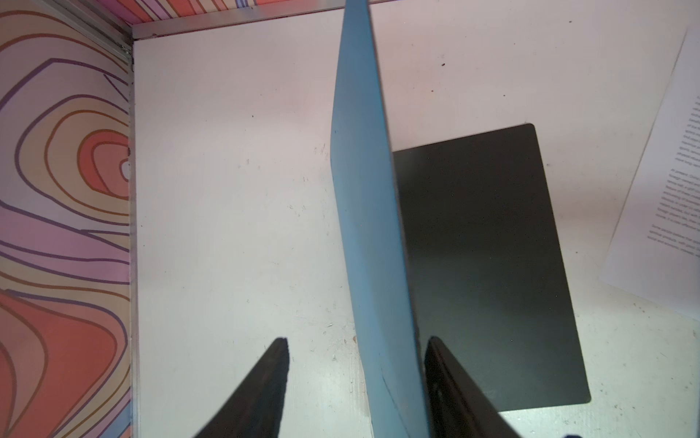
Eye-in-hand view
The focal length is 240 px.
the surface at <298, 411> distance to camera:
30.8 cm
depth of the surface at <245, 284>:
32.4 cm
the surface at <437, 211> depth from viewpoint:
30.2 cm
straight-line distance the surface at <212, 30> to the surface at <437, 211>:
39.2 cm
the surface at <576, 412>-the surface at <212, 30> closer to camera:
The surface at <576, 412>
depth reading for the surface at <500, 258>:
29.1 cm
